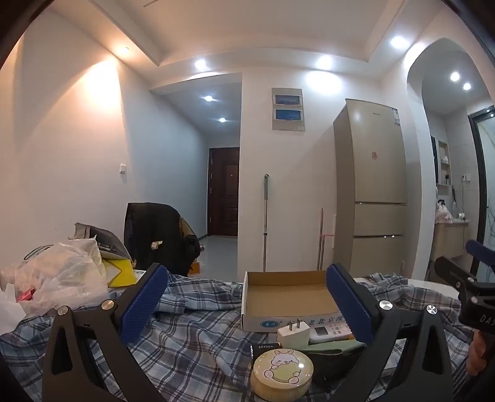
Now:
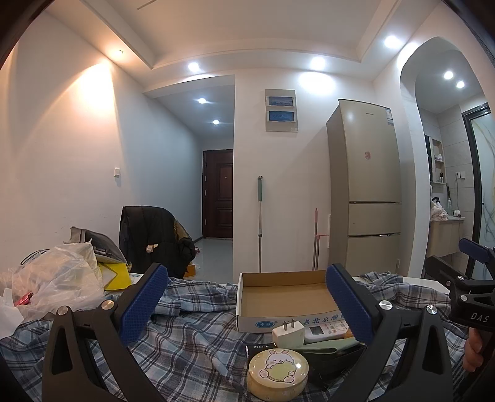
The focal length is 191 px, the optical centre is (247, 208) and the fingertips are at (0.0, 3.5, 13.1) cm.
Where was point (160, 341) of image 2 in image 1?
[164, 339]
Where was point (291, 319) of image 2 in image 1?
[297, 319]
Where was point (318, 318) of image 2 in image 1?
[323, 318]
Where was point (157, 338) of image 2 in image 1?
[161, 336]
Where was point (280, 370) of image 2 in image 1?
[285, 371]
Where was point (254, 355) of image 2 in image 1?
[259, 355]
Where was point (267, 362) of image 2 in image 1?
[272, 363]
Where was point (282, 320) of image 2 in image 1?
[287, 320]
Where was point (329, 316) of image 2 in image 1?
[334, 317]
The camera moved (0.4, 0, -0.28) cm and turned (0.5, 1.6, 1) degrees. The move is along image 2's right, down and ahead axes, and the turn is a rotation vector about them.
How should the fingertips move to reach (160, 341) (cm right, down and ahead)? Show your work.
In image 1: (164, 339)
Lens distortion: too large to triangulate
Depth ≈ 22.1 cm
Right of the camera ≈ -13.6 cm
Down from the camera ≈ 20.9 cm
Offset = (right, down, depth) - fingertips = (-13.6, 20.9, 22.1) - (0.0, 3.5, 13.1) = (-13.6, 17.4, 9.0) cm
Is that point where the fingertips would close? no
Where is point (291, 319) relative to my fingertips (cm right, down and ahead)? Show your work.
In image 1: (297, 319)
Lens distortion: too large to triangulate
Depth ≈ 27.6 cm
Right of the camera ≈ 7.5 cm
Down from the camera ≈ 18.7 cm
Offset = (right, down, depth) - fingertips = (7.5, 18.7, 27.6) - (0.0, 3.5, 13.1) = (7.5, 15.2, 14.5) cm
Is that point where the fingertips would close? no
